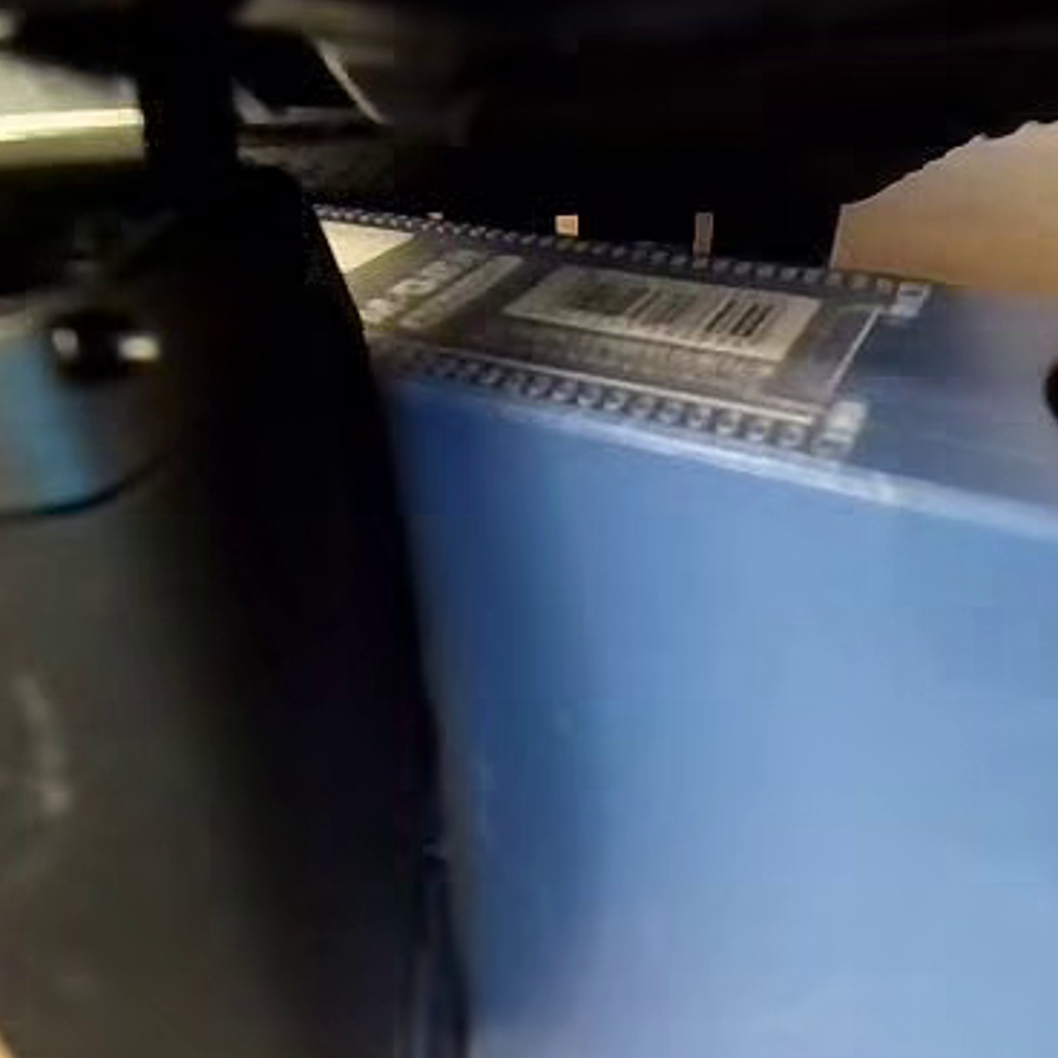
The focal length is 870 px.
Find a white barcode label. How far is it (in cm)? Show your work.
Pixel: (587, 297)
Opposite edges: (527, 291), (800, 331)
Apparent size = √((800 − 527)² + (331 − 291)²) = 276 px
Actual size ≈ 2.4 cm
Distance = focal length × actual size ÷ apparent size = 870 × 2.4 ÷ 276 = 7.6 cm
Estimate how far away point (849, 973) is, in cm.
8.7
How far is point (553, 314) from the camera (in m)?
0.073
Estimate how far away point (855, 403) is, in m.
0.065
